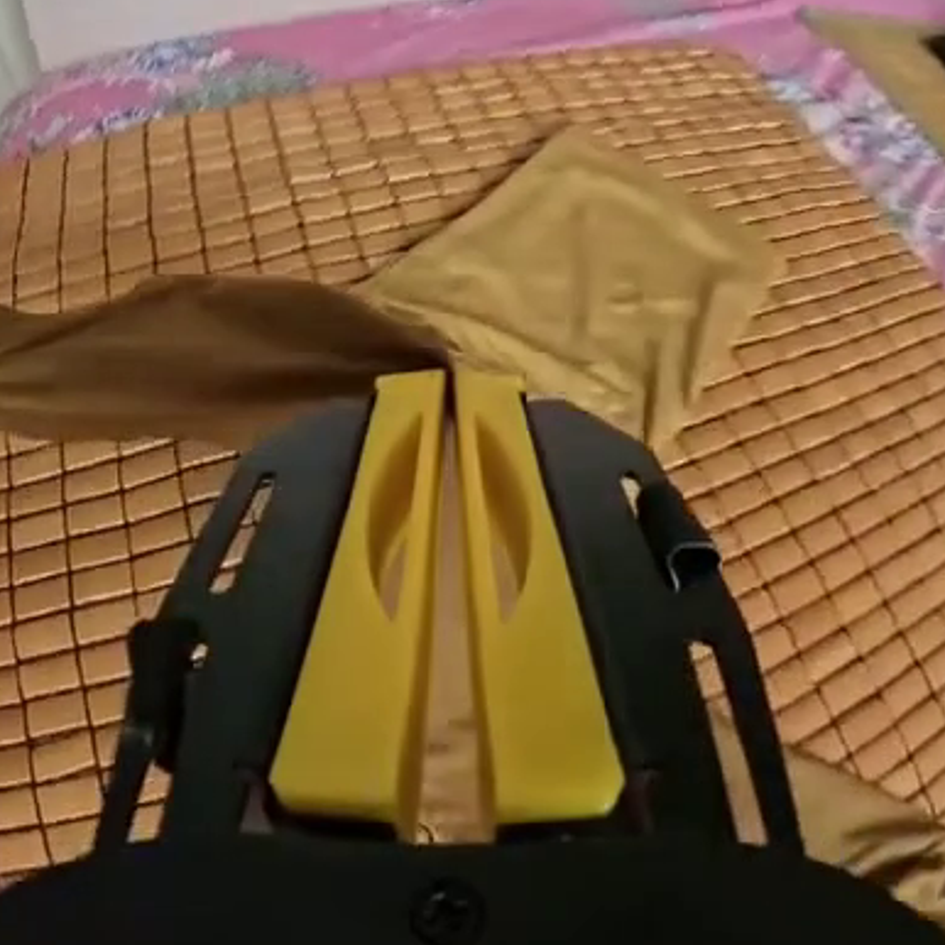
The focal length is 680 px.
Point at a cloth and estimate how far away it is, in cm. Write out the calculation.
Location: (583, 275)
Endpoints: (469, 212), (723, 363)
Size in pixels = sqrt((723 - 469)**2 + (363 - 212)**2) = 295 px
True size ~ 22.3 cm
Depth = focal length * true size / size in pixels = 680 * 22.3 / 295 = 51.4 cm
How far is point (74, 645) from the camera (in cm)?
34.5
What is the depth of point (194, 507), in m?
0.399
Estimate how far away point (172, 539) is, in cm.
38.5
